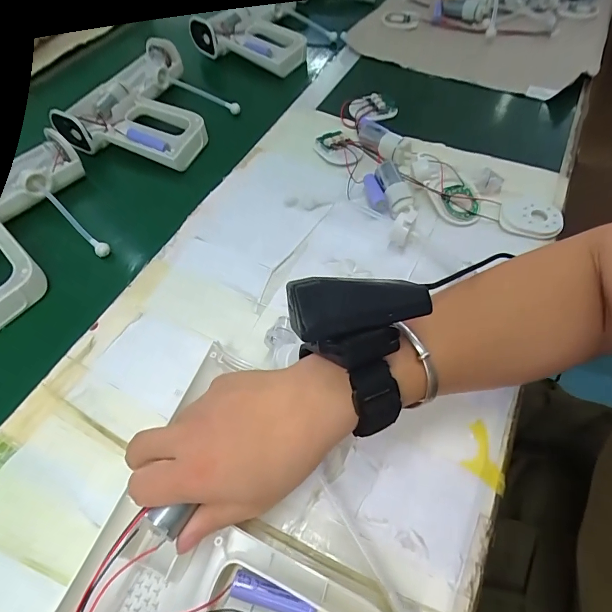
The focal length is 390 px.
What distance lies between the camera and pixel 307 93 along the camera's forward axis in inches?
29.29

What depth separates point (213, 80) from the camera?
2.190 feet

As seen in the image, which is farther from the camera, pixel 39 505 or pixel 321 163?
pixel 321 163

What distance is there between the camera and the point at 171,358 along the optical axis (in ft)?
1.079

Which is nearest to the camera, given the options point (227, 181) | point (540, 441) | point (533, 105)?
point (540, 441)

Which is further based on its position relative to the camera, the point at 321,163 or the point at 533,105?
the point at 533,105

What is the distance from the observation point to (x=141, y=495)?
0.211 meters

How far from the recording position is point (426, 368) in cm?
21.7

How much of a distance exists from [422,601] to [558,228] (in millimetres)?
337

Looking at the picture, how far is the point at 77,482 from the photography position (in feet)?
0.895

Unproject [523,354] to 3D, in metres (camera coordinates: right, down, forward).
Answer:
(0.133, 0.030, 0.240)

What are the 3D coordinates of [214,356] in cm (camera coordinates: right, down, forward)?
(-6.9, 3.8, 29.6)

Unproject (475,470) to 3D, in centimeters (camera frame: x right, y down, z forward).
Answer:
(11.7, 11.3, 27.1)

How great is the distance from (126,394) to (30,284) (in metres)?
0.161

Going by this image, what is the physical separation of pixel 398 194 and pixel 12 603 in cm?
42.1

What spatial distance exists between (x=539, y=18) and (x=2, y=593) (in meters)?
0.900

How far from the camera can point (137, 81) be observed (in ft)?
1.767

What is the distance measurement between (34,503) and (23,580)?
0.142ft

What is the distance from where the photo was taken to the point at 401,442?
0.913 feet

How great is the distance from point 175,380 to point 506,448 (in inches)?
10.00

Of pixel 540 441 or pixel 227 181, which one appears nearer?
pixel 540 441

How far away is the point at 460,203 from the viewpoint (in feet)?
1.301

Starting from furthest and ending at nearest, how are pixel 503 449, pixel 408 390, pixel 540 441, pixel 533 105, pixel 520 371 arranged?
pixel 533 105, pixel 540 441, pixel 503 449, pixel 520 371, pixel 408 390
